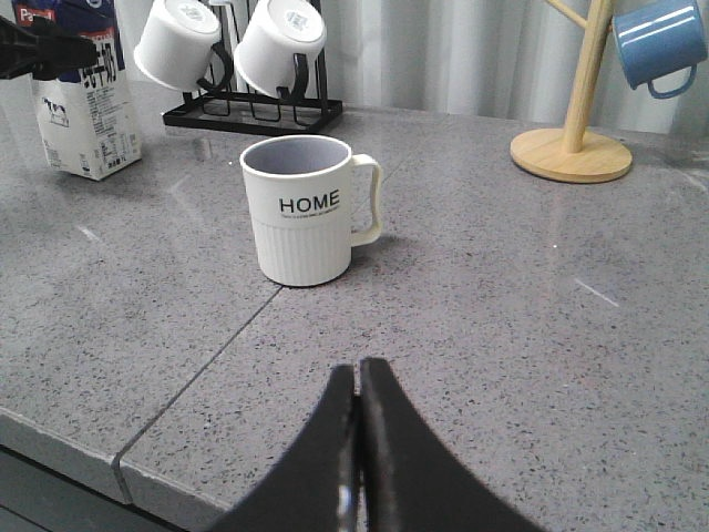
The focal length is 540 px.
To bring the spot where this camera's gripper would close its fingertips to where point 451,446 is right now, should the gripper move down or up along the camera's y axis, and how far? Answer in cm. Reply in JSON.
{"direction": "down", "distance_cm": 7.3}

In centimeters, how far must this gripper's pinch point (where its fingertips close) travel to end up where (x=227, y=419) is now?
22.4

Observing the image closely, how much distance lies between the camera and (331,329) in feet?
1.252

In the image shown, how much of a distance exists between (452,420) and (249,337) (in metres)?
0.148

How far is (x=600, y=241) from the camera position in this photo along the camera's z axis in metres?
0.471

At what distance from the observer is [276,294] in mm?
419

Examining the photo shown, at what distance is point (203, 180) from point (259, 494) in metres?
0.563

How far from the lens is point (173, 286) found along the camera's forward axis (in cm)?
43.2

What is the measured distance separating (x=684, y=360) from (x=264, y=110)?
62.0 cm

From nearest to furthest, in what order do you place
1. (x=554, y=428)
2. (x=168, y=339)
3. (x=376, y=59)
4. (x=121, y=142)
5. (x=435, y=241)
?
(x=554, y=428) → (x=168, y=339) → (x=435, y=241) → (x=121, y=142) → (x=376, y=59)

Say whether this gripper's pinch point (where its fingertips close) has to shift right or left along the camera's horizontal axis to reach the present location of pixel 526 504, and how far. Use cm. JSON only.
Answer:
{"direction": "right", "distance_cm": 8.3}

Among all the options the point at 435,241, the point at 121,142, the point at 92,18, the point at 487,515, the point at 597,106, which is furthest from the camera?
the point at 597,106

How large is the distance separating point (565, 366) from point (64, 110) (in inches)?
20.89

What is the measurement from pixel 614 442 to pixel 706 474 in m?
0.044

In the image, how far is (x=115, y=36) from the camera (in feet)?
1.894

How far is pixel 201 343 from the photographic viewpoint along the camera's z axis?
0.375 m

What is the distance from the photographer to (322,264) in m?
0.416

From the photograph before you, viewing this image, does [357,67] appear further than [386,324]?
Yes

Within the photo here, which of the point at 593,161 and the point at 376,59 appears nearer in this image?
the point at 593,161

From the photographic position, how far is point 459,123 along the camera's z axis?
0.734 metres

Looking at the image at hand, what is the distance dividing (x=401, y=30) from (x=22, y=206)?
0.526 meters

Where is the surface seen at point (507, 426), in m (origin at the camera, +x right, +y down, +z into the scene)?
(0.088, 0.097, 0.308)

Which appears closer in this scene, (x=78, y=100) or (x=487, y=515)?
(x=487, y=515)

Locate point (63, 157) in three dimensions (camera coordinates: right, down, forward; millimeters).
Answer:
(-315, -104, 604)

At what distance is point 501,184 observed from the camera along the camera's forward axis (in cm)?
57.2

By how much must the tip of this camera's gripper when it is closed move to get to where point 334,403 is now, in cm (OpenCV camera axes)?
(-0.6, -0.6, -2.3)

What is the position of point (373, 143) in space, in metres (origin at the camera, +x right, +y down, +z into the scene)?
(0.028, -0.137, 0.680)
